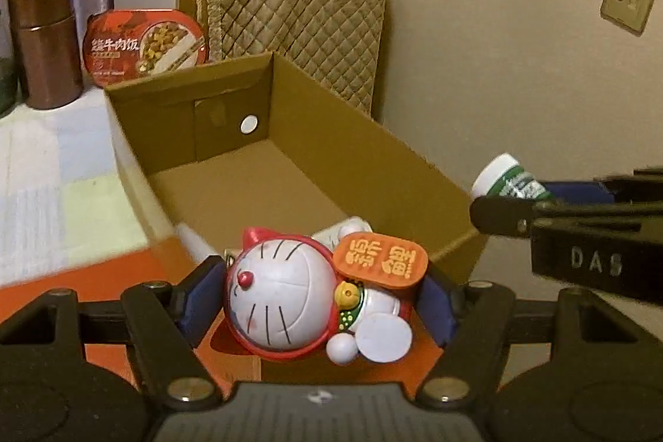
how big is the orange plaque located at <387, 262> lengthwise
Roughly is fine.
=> 29 mm
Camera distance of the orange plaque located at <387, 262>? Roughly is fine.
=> 130 mm
